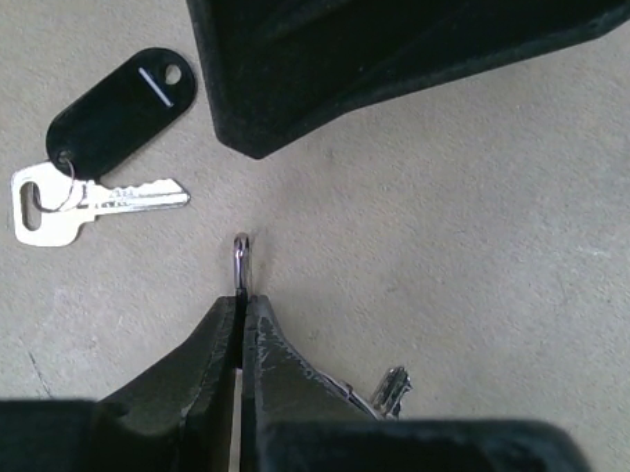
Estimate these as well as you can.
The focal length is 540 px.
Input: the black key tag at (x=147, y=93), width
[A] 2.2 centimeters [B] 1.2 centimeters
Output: A
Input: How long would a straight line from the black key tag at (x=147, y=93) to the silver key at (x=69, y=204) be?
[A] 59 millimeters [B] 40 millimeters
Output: B
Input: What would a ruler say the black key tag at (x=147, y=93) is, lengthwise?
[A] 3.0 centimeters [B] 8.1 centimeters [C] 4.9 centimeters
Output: C
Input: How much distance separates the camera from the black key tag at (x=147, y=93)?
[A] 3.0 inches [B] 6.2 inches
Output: B
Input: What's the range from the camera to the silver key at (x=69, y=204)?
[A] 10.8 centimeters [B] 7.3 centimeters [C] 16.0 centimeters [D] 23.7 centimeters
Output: C
